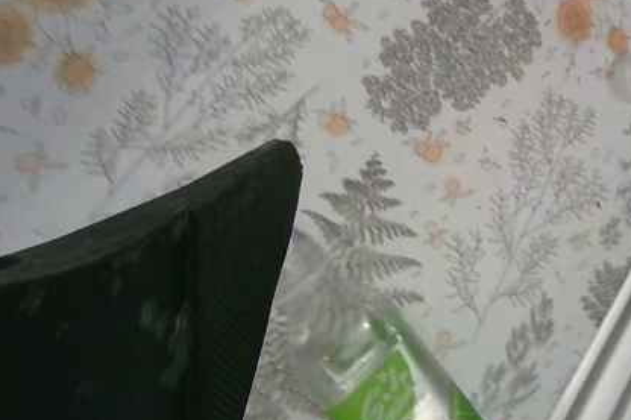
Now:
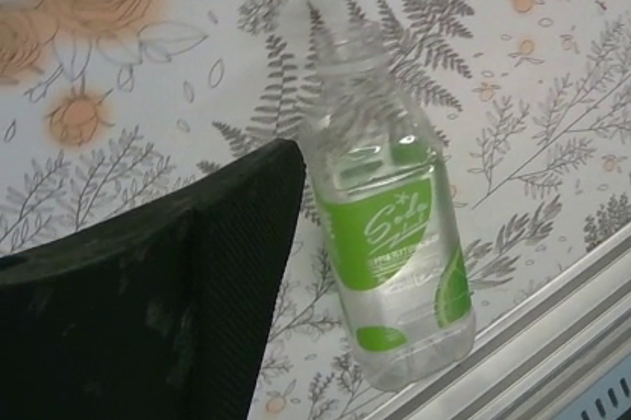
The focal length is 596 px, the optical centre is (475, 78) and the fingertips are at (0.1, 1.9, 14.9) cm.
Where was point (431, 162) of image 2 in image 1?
[395, 334]
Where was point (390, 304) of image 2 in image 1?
out of view
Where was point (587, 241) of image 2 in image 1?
[593, 318]
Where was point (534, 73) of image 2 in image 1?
[470, 203]
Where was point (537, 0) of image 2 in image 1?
[443, 145]
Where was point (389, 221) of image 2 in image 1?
[380, 401]
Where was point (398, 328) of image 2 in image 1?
out of view
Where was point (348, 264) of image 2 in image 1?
out of view
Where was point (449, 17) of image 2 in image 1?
[375, 197]
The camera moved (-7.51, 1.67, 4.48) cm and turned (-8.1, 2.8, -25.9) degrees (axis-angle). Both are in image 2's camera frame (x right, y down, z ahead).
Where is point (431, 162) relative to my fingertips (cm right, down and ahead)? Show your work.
In image 1: (395, 334)
Lens distortion: small
With the camera's turn undone = (395, 334) rotated by (8.1, -2.8, 25.9) degrees = (288, 180)
Shift in x = 288 - 431 = -143 px
Pixels from centre = 288 - 475 = -187 px
Depth = (focal length * move right - pixels from centre * move ahead) / shift = (596 * (-7.51) - (-187) * 4.48) / (-143) = (-4475.96 - (-837.76)) / (-143) = -3638.2 / (-143) = 25.4 cm
Right of the camera = (x - centre x) * depth / focal length = (431 - 475) * 25.4 / 596 = -1.9 cm
Down from the camera = (y - centre y) * depth / focal length = (162 - 78) * 25.4 / 596 = 3.6 cm
Offset = (right, down, depth) - fingertips = (-1.9, 3.6, 25.4) - (0.1, 1.9, 14.9) = (-2.0, 1.7, 10.5) cm
Between the fingers? no
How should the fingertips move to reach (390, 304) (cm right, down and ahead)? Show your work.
In image 1: out of view, so can't triangulate
Estimated depth ≈ 25.0 cm
Right of the camera = (x - centre x) * depth / focal length = (390 - 475) * 25.0 / 596 = -3.6 cm
Down from the camera = (y - centre y) * depth / focal length = (304 - 78) * 25.0 / 596 = 9.5 cm
Offset = (right, down, depth) - fingertips = (-3.6, 9.5, 25.0) - (0.1, 1.9, 14.9) = (-3.7, 7.6, 10.1) cm
Between the fingers? no
